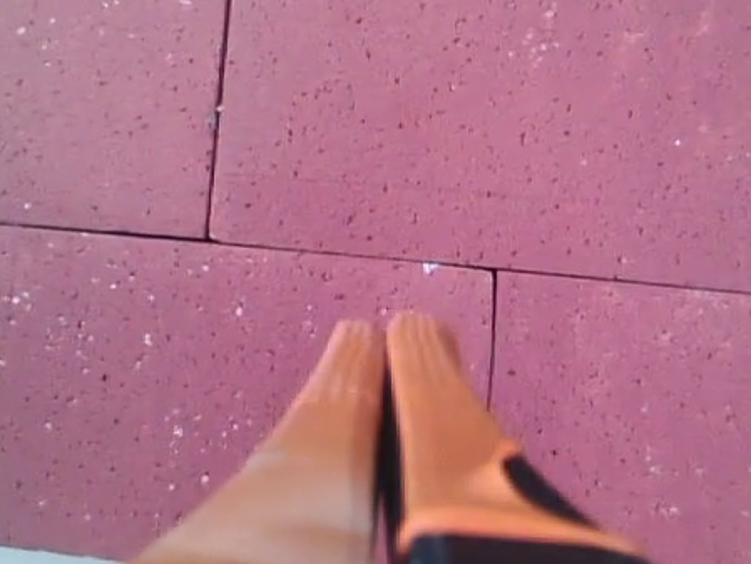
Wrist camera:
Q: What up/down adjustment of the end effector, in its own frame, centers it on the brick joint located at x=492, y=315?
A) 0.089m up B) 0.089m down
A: B) 0.089m down
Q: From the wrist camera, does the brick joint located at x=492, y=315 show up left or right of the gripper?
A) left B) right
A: B) right
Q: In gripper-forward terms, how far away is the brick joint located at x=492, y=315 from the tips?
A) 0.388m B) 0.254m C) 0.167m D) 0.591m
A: C) 0.167m
